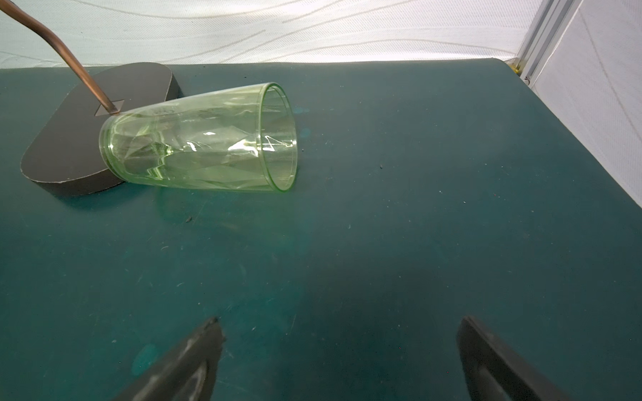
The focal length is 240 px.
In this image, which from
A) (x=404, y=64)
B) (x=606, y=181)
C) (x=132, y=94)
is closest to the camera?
(x=606, y=181)

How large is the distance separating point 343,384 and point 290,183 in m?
0.149

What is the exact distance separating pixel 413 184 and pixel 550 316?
12.9cm

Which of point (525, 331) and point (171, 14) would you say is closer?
point (525, 331)

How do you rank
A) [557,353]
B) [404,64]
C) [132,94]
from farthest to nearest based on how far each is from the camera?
[404,64], [132,94], [557,353]

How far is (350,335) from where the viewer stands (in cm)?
15.5

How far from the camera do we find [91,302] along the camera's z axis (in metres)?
0.179

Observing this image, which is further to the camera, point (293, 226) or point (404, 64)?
point (404, 64)

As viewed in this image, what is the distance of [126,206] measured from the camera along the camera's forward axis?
229 mm

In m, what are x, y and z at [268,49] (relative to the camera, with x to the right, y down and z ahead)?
(-0.086, -0.237, 0.402)

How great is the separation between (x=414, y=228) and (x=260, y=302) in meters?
0.131

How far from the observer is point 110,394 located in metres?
0.148

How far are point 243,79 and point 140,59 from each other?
228mm

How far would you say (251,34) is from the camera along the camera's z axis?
0.390 m

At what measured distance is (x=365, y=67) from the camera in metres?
0.369

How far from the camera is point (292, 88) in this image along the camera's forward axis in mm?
341

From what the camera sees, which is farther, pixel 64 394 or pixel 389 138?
pixel 389 138

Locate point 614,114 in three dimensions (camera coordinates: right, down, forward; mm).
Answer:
(349, -95, 262)

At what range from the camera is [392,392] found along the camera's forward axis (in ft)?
0.450

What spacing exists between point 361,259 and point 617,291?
17.8 cm

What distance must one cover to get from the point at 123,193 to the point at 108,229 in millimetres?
40

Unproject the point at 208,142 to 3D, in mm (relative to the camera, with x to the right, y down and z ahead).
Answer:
(-85, -41, 187)

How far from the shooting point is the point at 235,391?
14.4cm
